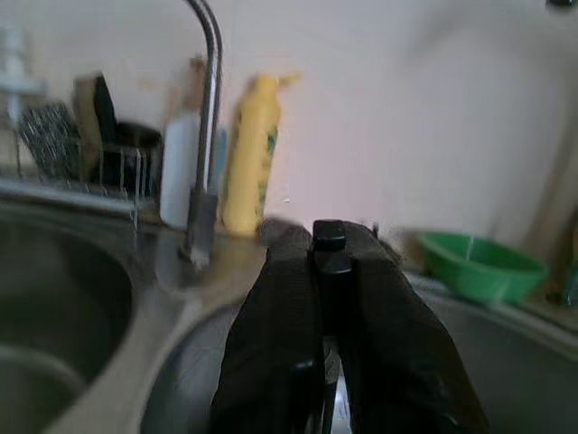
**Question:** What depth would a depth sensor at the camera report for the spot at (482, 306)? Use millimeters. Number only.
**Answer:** 394

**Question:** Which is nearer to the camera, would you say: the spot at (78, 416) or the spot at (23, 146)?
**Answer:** spot at (78, 416)

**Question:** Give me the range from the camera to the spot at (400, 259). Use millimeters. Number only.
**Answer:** 456

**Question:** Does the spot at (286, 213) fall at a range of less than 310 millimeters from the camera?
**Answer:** nope

